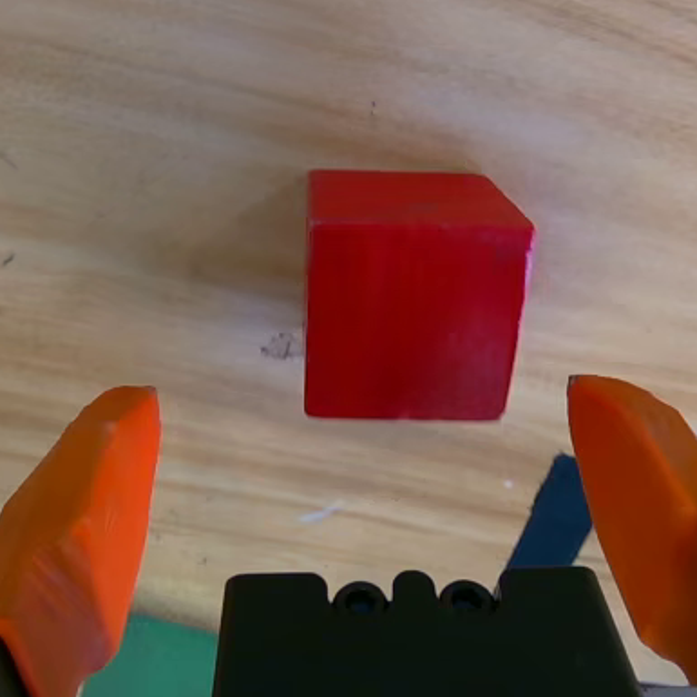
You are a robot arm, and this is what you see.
**Question:** Suppose the red cube at (x=413, y=299) and the tape at (x=558, y=507) switched positions. On which side of the tape at (x=558, y=507) would the red cube at (x=413, y=299) then be, right or left?
**Answer:** right

**Question:** Would it be false to say the red cube at (x=413, y=299) is to the right of the tape at (x=558, y=507) from the camera's view?
**Answer:** yes

**Question:** Suppose I mirror this picture across its horizontal axis. Would the green cube at (x=151, y=670) then appear on the right or left?
**Answer:** left

